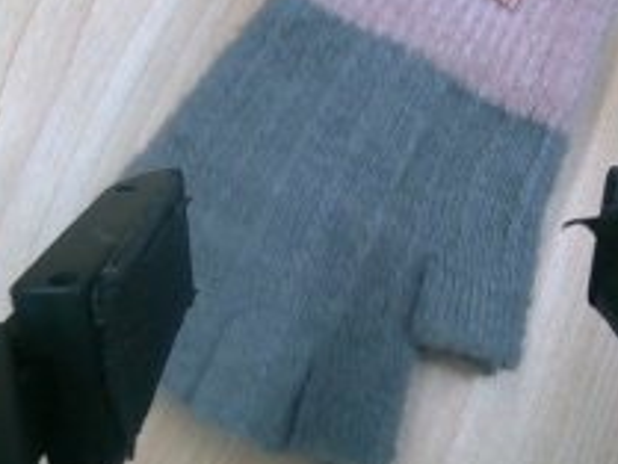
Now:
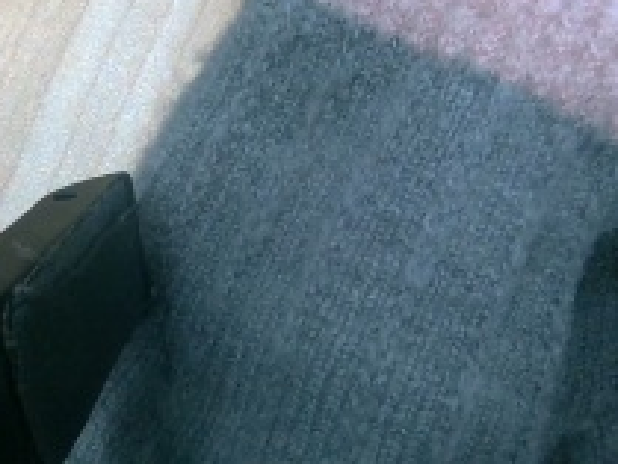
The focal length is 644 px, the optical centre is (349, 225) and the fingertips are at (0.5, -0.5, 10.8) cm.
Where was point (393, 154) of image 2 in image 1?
[346, 85]
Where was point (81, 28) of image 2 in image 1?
[156, 2]
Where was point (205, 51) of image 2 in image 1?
[241, 25]
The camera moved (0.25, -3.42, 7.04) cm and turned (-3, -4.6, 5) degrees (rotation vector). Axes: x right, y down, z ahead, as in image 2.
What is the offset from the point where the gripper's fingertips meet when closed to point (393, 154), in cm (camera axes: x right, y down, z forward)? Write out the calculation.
Match in image 1: (346, 85)
Lens distortion: small
Corrected for the turn = (346, 85) rotated by (3, 4.6, -5) degrees = (384, 47)
Shift in y = 47 - 154 = -107 px
Pixels from centre = 47 - 225 = -178 px
Depth = (focal length * move down - pixels from centre * move ahead) / shift = (644 * (-3.42) - (-178) * 7.04) / (-107) = (-2202.48 - (-1253.12)) / (-107) = -949.36 / (-107) = 8.9 cm
Right of the camera = (x - centre x) * depth / focal length = (393 - 349) * 8.9 / 644 = 0.6 cm
Down from the camera = (y - centre y) * depth / focal length = (154 - 225) * 8.9 / 644 = -1.0 cm
Offset = (right, down, depth) - fingertips = (0.6, -1.0, 8.9) - (0.5, -0.5, 10.8) = (0.1, -0.5, -1.9) cm
Is that point where the fingertips would close? maybe
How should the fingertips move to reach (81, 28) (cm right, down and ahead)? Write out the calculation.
Match in image 1: (156, 2)
Lens distortion: small
Corrected for the turn = (156, 2) rotated by (3, 4.6, -5) degrees = (188, -16)
Shift in x = 188 - 81 = 107 px
Pixels from centre = 188 - 349 = -161 px
Depth = (focal length * move right - pixels from centre * move ahead) / shift = (644 * 0.25 - (-161) * 7.04) / 107 = (161 - (-1133.44)) / 107 = 1294.44 / 107 = 12.1 cm
Right of the camera = (x - centre x) * depth / focal length = (81 - 349) * 12.1 / 644 = -5.0 cm
Down from the camera = (y - centre y) * depth / focal length = (28 - 225) * 12.1 / 644 = -3.7 cm
Offset = (right, down, depth) - fingertips = (-5.0, -3.7, 12.1) - (0.5, -0.5, 10.8) = (-5.5, -3.2, 1.3) cm
Is that point where the fingertips would close? no
